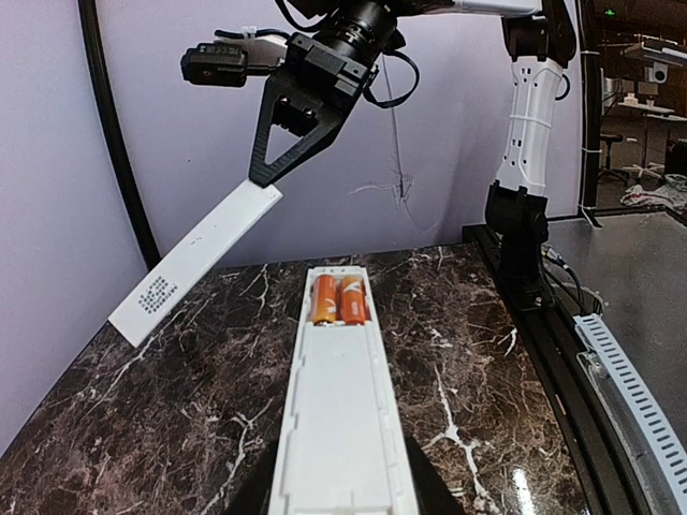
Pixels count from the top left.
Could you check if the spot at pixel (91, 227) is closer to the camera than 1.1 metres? yes
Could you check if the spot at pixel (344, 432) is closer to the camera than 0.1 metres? yes
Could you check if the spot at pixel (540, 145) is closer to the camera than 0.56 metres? yes
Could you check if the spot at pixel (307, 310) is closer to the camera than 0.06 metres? no
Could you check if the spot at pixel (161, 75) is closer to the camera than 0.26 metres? no
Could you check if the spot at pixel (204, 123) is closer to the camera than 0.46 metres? no
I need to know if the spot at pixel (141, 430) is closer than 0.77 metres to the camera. yes
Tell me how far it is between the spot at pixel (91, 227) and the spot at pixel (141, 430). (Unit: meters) 0.466
